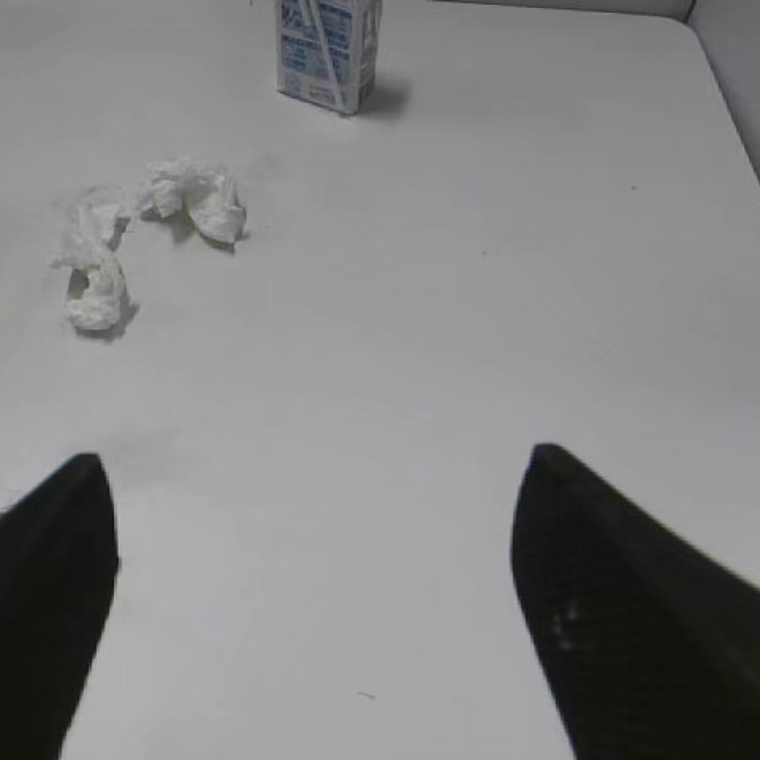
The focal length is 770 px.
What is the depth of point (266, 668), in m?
0.314
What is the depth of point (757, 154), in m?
0.542
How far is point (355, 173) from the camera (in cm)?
51.1
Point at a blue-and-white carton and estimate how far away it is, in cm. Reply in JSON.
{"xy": [330, 75], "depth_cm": 52.9}
